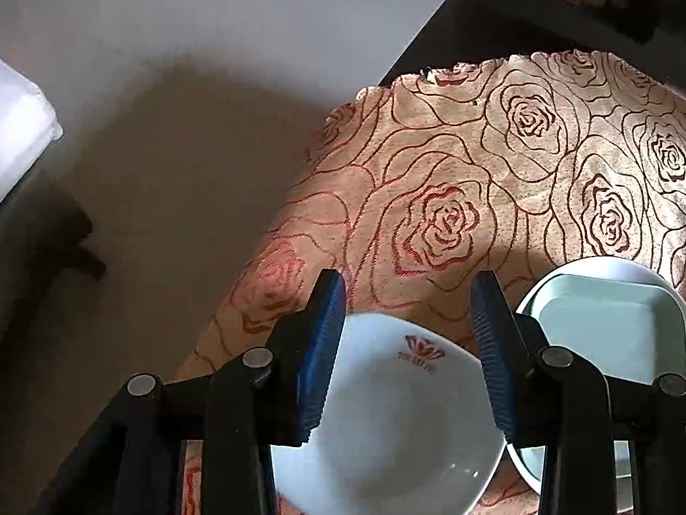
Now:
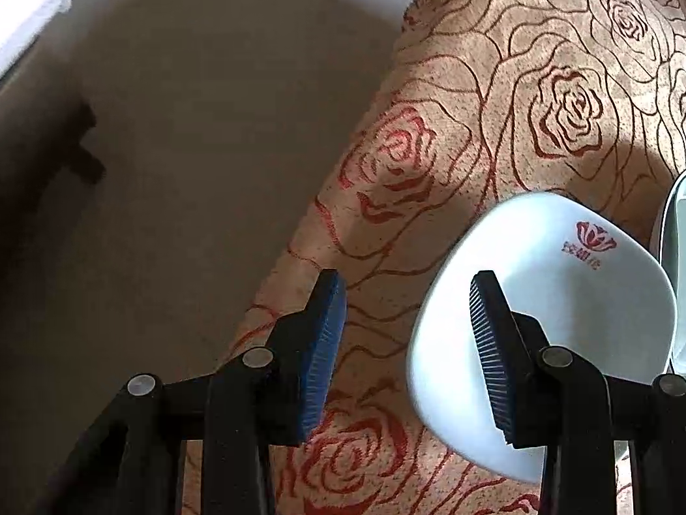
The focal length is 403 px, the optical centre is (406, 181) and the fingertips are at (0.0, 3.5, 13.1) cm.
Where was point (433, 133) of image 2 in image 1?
[303, 262]
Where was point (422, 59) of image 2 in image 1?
[302, 198]
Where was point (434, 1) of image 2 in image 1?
[326, 137]
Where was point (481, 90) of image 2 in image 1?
[350, 220]
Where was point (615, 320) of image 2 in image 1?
[452, 419]
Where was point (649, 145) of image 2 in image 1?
[532, 246]
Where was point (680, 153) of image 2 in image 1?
[574, 247]
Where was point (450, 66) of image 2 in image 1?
[324, 202]
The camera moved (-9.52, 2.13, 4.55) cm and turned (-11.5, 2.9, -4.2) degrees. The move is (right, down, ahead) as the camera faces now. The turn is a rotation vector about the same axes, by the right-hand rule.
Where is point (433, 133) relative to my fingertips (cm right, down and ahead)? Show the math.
Same point in image 1: (303, 262)
Lens distortion: small
With the camera's turn undone = (303, 262) rotated by (11.5, -2.9, 4.2) degrees = (280, 172)
Disparity in x = 280 - 433 = -153 px
Pixels from centre = 280 - 406 = -126 px
Depth = (focal length * move right - pixels from centre * move ahead) / disparity = (403 * (-9.52) - (-126) * 4.55) / (-153) = (-3836.56 - (-573.3)) / (-153) = -3263.26 / (-153) = 21.3 cm
Right of the camera = (x - centre x) * depth / focal length = (433 - 406) * 21.3 / 403 = 1.4 cm
Down from the camera = (y - centre y) * depth / focal length = (133 - 181) * 21.3 / 403 = -2.5 cm
Offset = (right, down, depth) - fingertips = (1.4, -2.5, 21.3) - (0.0, 3.5, 13.1) = (1.4, -6.0, 8.2) cm
Between the fingers? no
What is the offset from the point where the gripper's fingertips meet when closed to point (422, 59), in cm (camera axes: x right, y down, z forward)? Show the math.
Same point in image 1: (302, 198)
Lens distortion: small
With the camera's turn undone = (302, 198) rotated by (11.5, -2.9, 4.2) degrees = (280, 108)
Disparity in x = 280 - 422 = -142 px
Pixels from centre = 280 - 406 = -126 px
Depth = (focal length * move right - pixels from centre * move ahead) / disparity = (403 * (-9.52) - (-126) * 4.55) / (-142) = (-3836.56 - (-573.3)) / (-142) = -3263.26 / (-142) = 23.0 cm
Right of the camera: about 0.9 cm
Down from the camera: about -7.2 cm
Offset = (right, down, depth) - fingertips = (0.9, -7.2, 23.0) - (0.0, 3.5, 13.1) = (0.9, -10.7, 9.9) cm
Between the fingers? no
